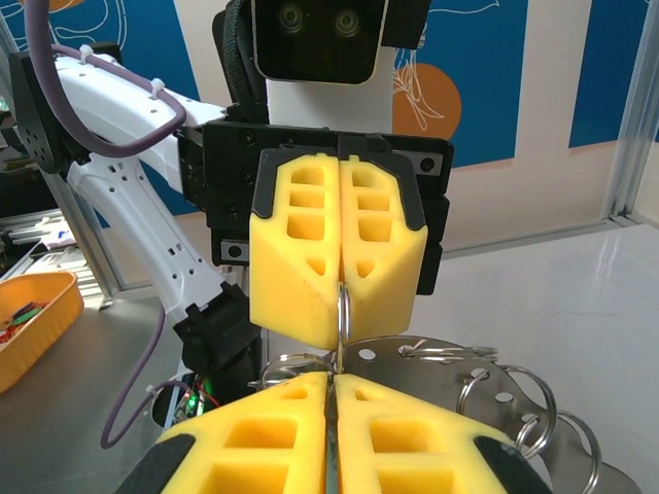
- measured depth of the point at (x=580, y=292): 60.0 centimeters
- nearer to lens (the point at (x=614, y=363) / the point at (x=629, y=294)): the point at (x=614, y=363)
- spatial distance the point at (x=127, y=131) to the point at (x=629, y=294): 67.4 centimeters
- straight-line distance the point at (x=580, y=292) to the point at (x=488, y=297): 13.3 centimeters
